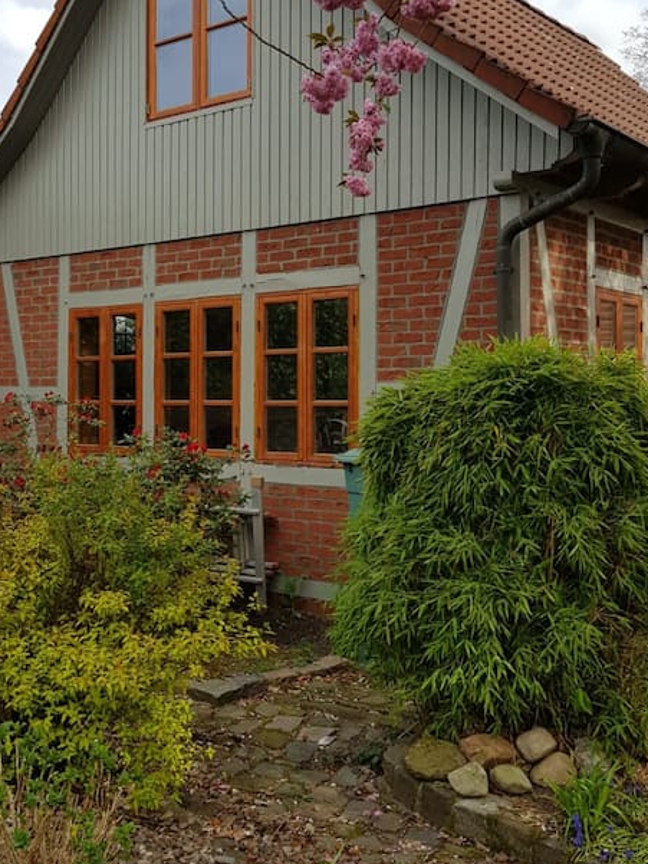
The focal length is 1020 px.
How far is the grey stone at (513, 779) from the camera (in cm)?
407.8
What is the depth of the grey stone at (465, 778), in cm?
407.0
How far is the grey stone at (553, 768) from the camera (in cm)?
407.4
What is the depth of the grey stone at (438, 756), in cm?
425.0
